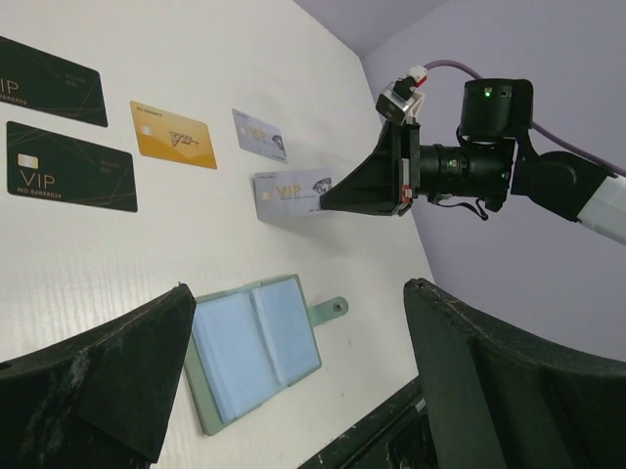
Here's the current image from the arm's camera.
fingertips to the credit card located at (168, 136): 271mm
